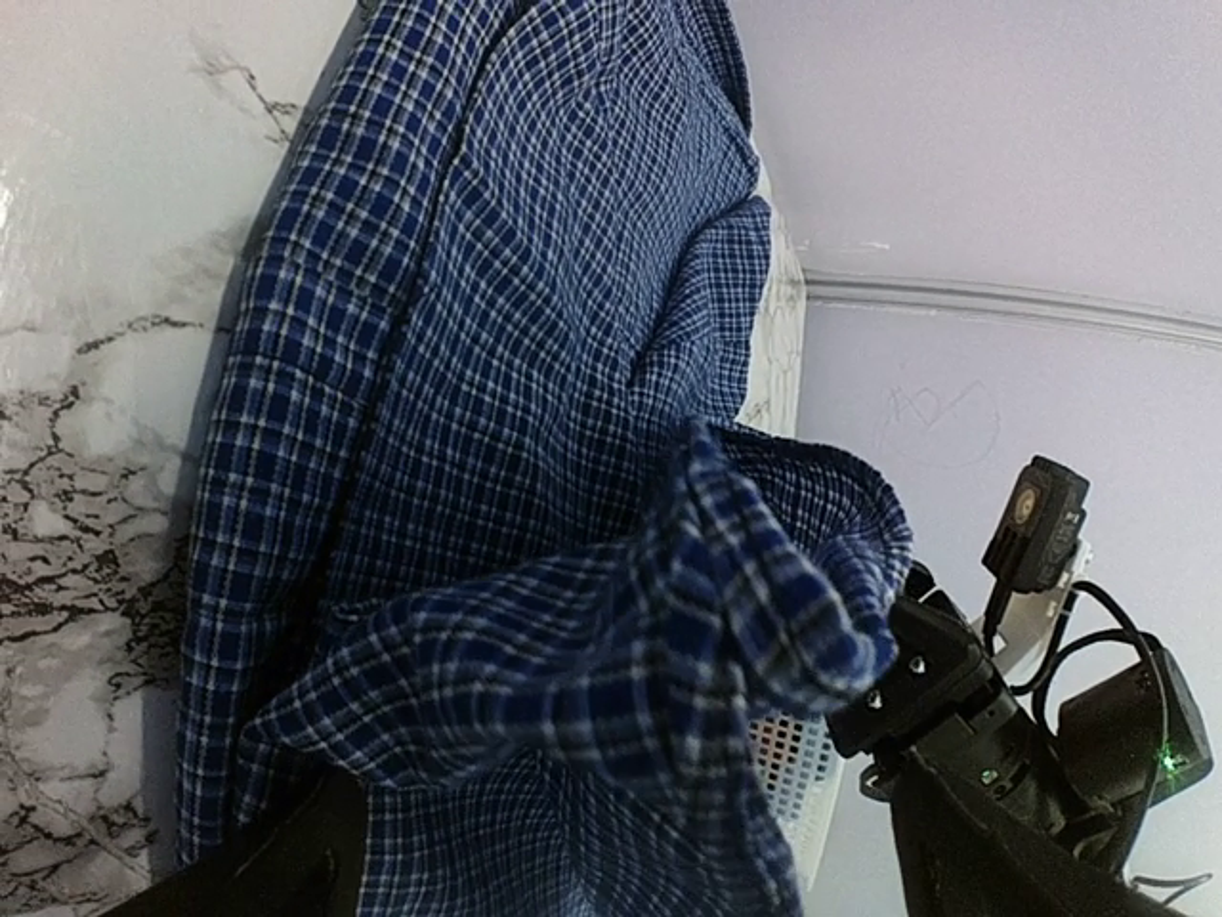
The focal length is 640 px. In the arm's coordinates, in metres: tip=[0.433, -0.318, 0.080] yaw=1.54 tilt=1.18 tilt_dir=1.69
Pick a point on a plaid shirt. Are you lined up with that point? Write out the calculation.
Plaid shirt: pixel (434, 530)
Spot straight below the gripper: (315, 692)
Gap right in the image ≈ 0.030 m
Gap up in the image ≈ 0.029 m
Image right, in the arm's axes = (cos(yaw), sin(yaw)) = (cos(1.54), sin(1.54)) = (0.031, 1.000)
Image up, in the arm's axes = (-sin(yaw), cos(yaw)) = (-1.000, 0.031)
Move = gap right · image right + gap up · image up = 0.030 · (0.031, 1.000) + 0.029 · (-1.000, 0.031) = (-0.028, 0.031) m
Target = tip + move = (0.433, -0.318) + (-0.028, 0.031) = (0.405, -0.287) m
Length of the move = √((-0.028)² + 0.031²) = 0.042 m
Lined up (within 0.02 m)? 0.042 ≥ 0.02, so no
